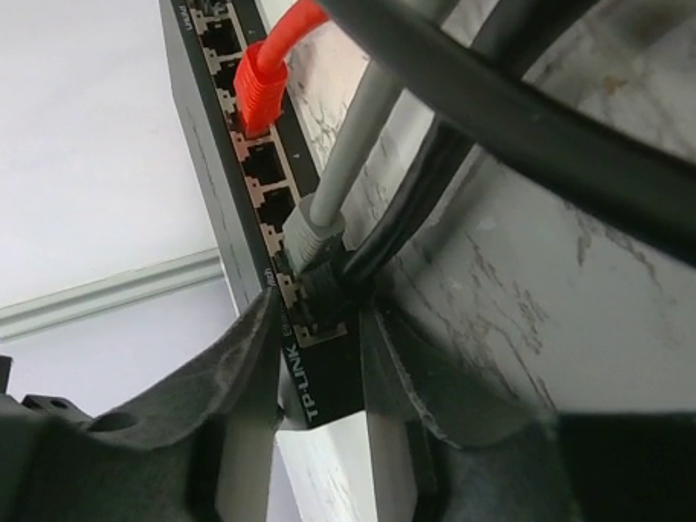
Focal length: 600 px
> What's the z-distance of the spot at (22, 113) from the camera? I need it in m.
Maybe 0.337 meters.
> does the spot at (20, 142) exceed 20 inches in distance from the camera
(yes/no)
no
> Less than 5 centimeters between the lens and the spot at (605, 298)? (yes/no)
no
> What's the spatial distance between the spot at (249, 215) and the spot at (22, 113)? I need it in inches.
My estimate is 9.8 inches.
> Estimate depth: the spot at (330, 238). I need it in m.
About 0.131 meters from the camera.
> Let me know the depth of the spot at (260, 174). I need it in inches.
Looks like 6.6 inches.
